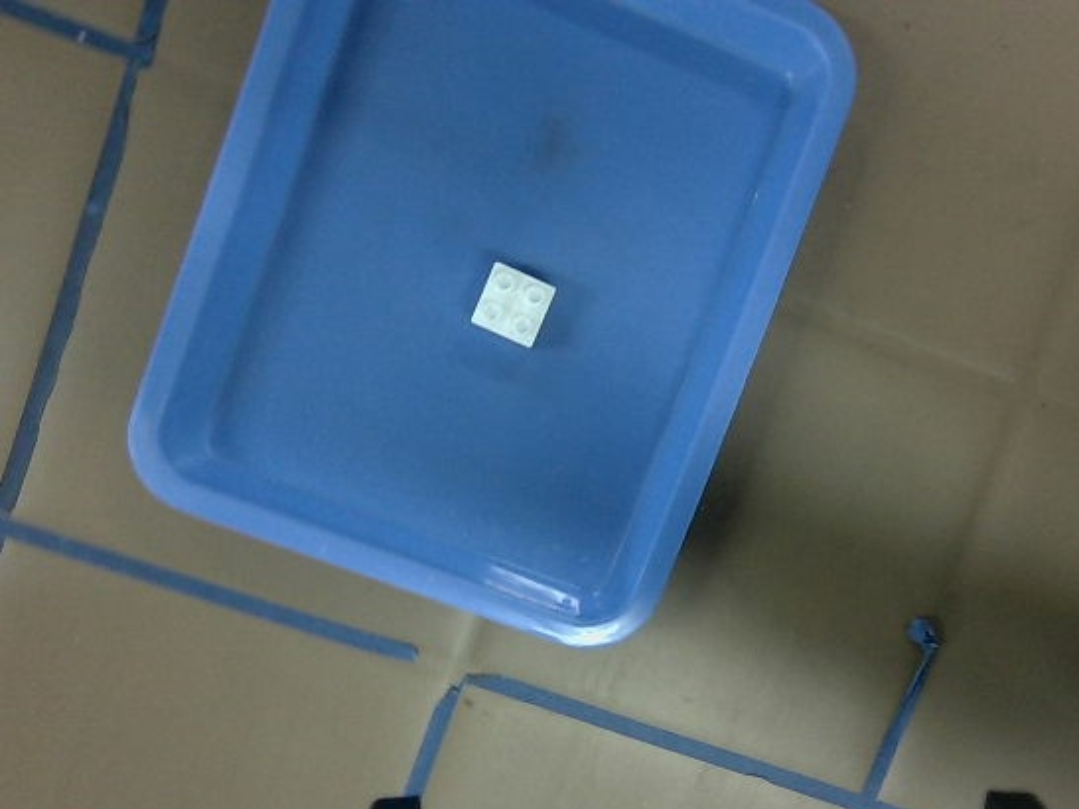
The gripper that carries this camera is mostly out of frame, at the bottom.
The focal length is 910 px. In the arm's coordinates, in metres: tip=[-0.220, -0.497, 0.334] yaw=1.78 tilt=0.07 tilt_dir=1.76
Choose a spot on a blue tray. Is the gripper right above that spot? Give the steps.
Blue tray: at (628, 152)
Going straight down, the gripper lands at: (621, 524)
Offset right in the picture ≈ 0.005 m
Offset up in the picture ≈ 0.184 m
Picture right, in the arm's axes = (cos(yaw), sin(yaw)) = (cos(1.78), sin(1.78)) = (-0.208, 0.978)
Picture up, in the arm's axes = (-sin(yaw), cos(yaw)) = (-0.978, -0.208)
Move = offset right × picture right + offset up × picture up = 0.005 × (-0.208, 0.978) + 0.184 × (-0.978, -0.208) = (-0.181, -0.033) m
New position = tip + move = (-0.220, -0.497) + (-0.181, -0.033) = (-0.401, -0.530) m
Length of the move = √((-0.181)² + (-0.033)²) = 0.184 m
Lined up (within 0.02 m)? 0.184 ≥ 0.02, so no
